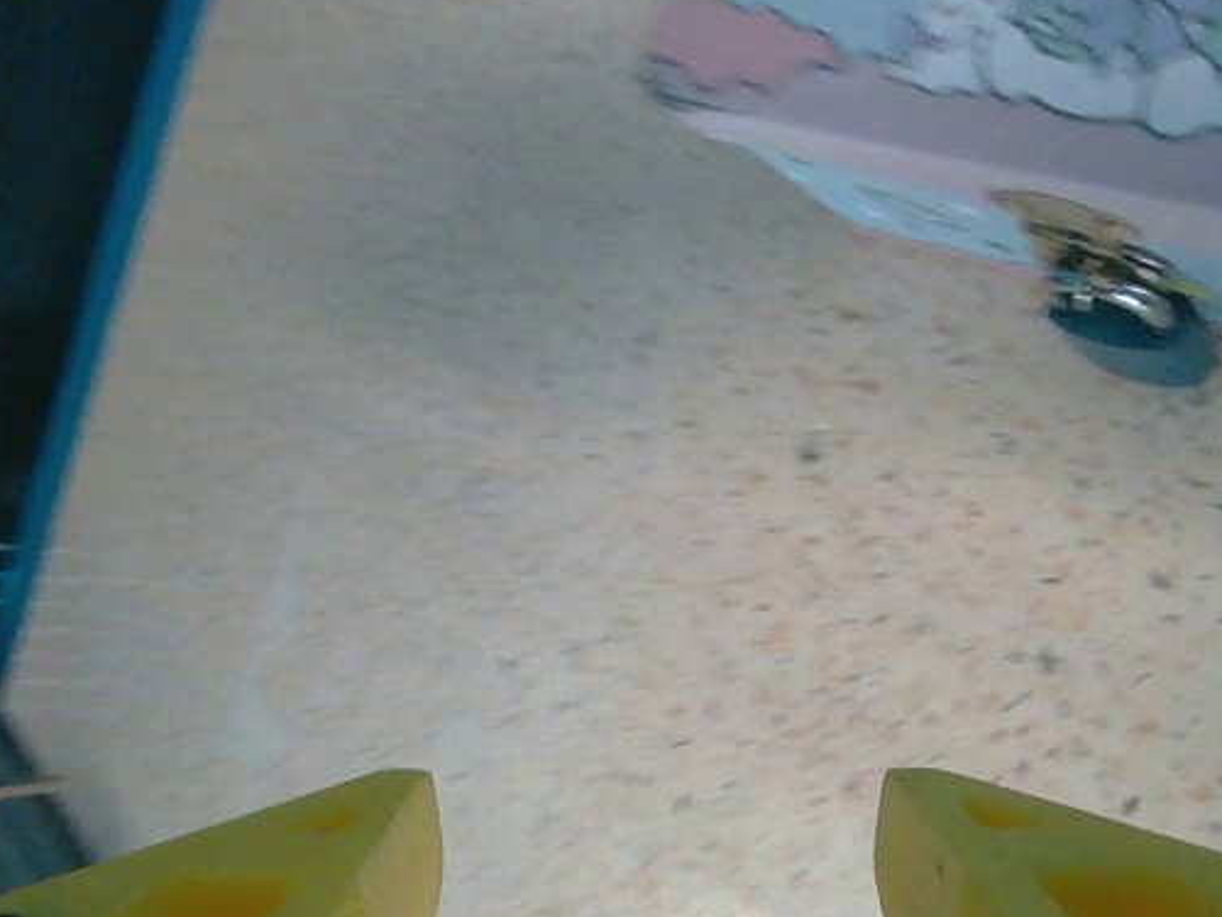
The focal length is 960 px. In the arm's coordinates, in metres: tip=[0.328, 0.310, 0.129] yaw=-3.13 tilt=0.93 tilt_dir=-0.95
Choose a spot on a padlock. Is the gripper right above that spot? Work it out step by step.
Padlock: at (1127, 314)
Going straight down, the gripper lands at: (1043, 764)
Error right in the image: about 0.032 m
Error up in the image: about 0.076 m
Image right, in the arm's axes = (cos(yaw), sin(yaw)) = (cos(-3.13), sin(-3.13)) = (-1.000, -0.012)
Image up, in the arm's axes = (-sin(yaw), cos(yaw)) = (0.012, -1.000)
Move = error right * image right + error up * image up = 0.032 * (-1.000, -0.012) + 0.076 * (0.012, -1.000) = (-0.031, -0.076) m
Goal = tip + move = (0.328, 0.310) + (-0.031, -0.076) = (0.297, 0.234) m
Distance to move = sqrt((-0.031)^2 + (-0.076)^2) = 0.082 m
Lined up (within 0.02 m)? 0.082 >= 0.02, so no
